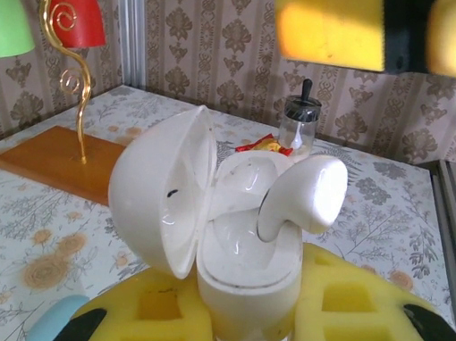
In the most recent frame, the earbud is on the right.
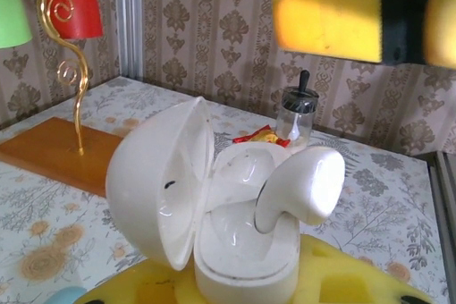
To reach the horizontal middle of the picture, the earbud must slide left.
